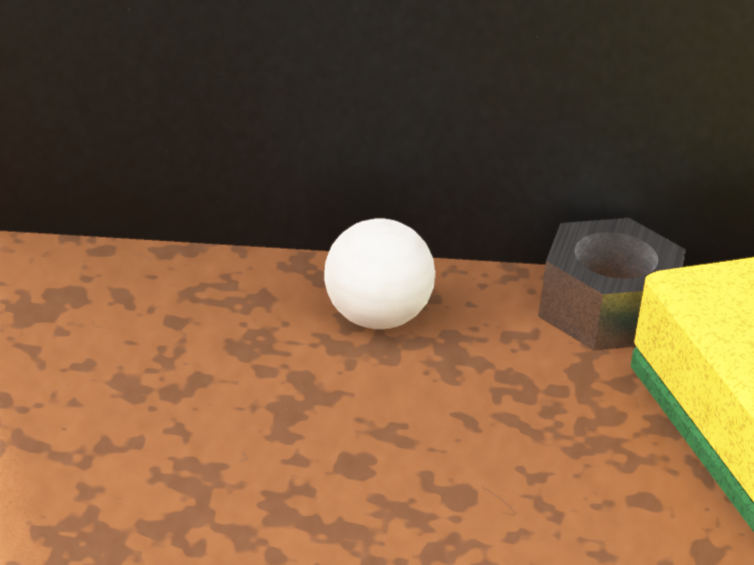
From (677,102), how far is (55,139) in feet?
0.508

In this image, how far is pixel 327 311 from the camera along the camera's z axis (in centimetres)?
66.1

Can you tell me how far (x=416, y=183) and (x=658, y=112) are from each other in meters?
0.063

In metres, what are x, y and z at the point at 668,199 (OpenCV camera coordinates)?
(0.074, -0.021, 0.677)

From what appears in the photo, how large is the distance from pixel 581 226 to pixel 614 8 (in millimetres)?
59

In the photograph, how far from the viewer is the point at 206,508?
1.944 ft

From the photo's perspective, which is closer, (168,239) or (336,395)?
(336,395)

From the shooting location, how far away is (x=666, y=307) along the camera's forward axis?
2.060ft

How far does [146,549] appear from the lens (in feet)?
1.900

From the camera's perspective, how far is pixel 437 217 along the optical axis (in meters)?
0.678

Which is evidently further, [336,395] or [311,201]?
[311,201]

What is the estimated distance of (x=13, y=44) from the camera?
64.8 centimetres

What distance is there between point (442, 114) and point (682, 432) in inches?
3.97

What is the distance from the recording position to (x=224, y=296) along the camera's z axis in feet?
2.173

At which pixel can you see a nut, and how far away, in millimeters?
[602, 279], 653 millimeters

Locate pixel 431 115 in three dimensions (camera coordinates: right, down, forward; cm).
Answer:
(1.3, -4.1, 66.1)

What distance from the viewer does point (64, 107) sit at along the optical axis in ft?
2.159
